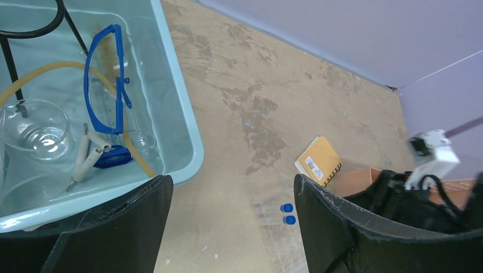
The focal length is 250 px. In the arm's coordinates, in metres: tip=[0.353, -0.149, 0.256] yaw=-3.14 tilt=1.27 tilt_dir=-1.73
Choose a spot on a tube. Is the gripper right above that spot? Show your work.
Tube: pixel (57, 65)
Spot straight below the gripper: (157, 214)
Gap right in the picture: about -0.150 m
Gap up in the picture: about 0.160 m
Picture right, in the arm's axes = (cos(yaw), sin(yaw)) = (cos(-3.14), sin(-3.14)) = (-1.000, -0.002)
Picture up, in the arm's axes = (-sin(yaw), cos(yaw)) = (0.002, -1.000)
Move = gap right * picture right + gap up * picture up = -0.150 * (-1.000, -0.002) + 0.160 * (0.002, -1.000) = (0.150, -0.160) m
Goal = tip + move = (0.353, -0.149) + (0.150, -0.160) = (0.503, -0.309) m
Distance to move = sqrt(0.150^2 + (-0.160)^2) = 0.219 m
Lined up (within 0.02 m)? 0.219 >= 0.02, so no
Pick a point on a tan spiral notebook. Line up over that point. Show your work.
Tan spiral notebook: pixel (317, 163)
Spot straight below the gripper: (157, 214)
Gap right in the picture: about 0.305 m
Gap up in the picture: about 0.119 m
Picture right, in the arm's axes = (cos(yaw), sin(yaw)) = (cos(-3.14), sin(-3.14)) = (-1.000, -0.002)
Picture up, in the arm's axes = (-sin(yaw), cos(yaw)) = (0.002, -1.000)
Move = gap right * picture right + gap up * picture up = 0.305 * (-1.000, -0.002) + 0.119 * (0.002, -1.000) = (-0.305, -0.120) m
Goal = tip + move = (0.353, -0.149) + (-0.305, -0.120) = (0.048, -0.269) m
Distance to move = sqrt((-0.305)^2 + (-0.120)^2) = 0.328 m
Lined up already (within 0.02 m)? 0.328 >= 0.02, so no
